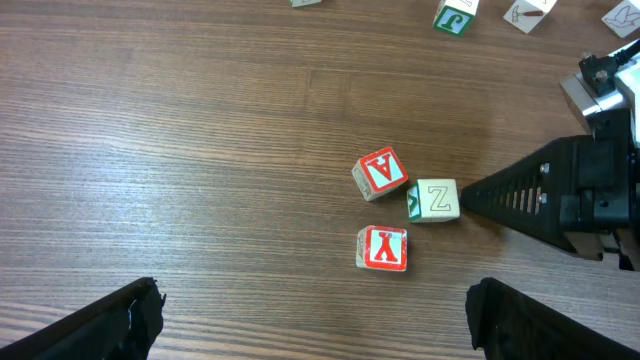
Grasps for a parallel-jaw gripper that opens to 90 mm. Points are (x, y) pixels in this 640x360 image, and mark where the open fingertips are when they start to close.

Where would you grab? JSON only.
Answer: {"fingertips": [[343, 248], [410, 251]]}

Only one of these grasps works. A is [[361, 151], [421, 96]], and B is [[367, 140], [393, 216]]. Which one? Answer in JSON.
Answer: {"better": "B", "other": "finger_hits_object"}

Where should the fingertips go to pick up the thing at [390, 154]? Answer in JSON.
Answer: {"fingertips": [[335, 194], [412, 159]]}

